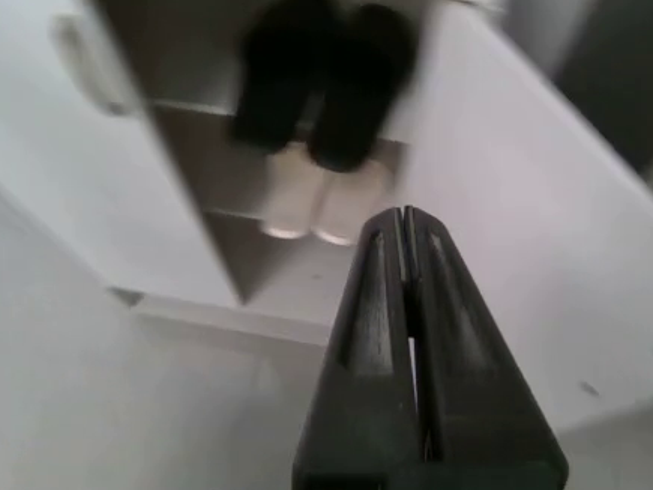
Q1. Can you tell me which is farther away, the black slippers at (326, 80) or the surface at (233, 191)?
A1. surface at (233, 191)

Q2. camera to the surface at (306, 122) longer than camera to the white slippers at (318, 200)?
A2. no

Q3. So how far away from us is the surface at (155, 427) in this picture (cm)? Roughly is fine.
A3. 105

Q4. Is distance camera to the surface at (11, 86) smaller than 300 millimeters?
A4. no

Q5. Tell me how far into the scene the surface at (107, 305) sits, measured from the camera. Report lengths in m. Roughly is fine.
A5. 1.17

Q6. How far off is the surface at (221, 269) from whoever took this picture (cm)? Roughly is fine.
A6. 85

